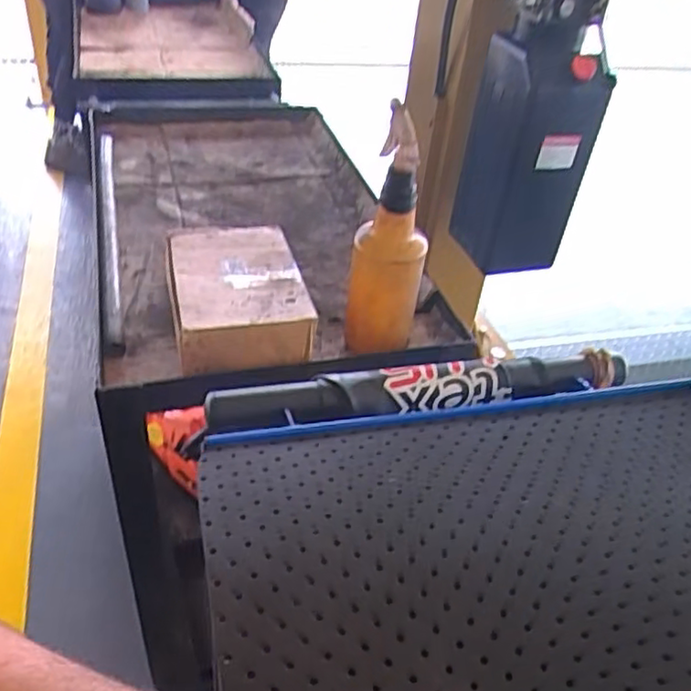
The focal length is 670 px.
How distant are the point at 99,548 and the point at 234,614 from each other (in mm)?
1534

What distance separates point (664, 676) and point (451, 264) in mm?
1252

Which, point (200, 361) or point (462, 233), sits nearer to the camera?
point (200, 361)

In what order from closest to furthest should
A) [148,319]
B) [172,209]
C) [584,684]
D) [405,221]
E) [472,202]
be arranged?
[584,684] < [405,221] < [148,319] < [172,209] < [472,202]

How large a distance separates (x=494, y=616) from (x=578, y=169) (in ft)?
3.365

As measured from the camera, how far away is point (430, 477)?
1.643 ft

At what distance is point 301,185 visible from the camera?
1.235 metres

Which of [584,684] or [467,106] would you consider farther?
[467,106]

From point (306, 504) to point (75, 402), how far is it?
1557 millimetres

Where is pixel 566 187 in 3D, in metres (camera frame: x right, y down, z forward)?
(0.416, -0.297, 1.268)

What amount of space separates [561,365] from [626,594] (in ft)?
0.968

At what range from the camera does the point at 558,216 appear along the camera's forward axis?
1306 mm

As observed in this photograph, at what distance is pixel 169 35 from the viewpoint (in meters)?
1.917

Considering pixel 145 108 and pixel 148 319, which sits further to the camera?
pixel 145 108

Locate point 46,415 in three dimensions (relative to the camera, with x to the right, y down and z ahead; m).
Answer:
(-0.819, 0.191, 1.841)

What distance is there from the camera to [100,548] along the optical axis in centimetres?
176.9

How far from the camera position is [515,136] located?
4.147ft

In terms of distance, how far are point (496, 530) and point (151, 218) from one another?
2.710 ft

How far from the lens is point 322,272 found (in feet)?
3.393

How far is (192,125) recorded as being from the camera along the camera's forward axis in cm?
136.3

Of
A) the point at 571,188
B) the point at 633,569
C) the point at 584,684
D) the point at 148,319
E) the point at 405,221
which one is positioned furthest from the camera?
the point at 571,188

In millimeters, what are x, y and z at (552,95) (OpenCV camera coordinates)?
(356, -430, 1159)

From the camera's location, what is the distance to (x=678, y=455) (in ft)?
1.829
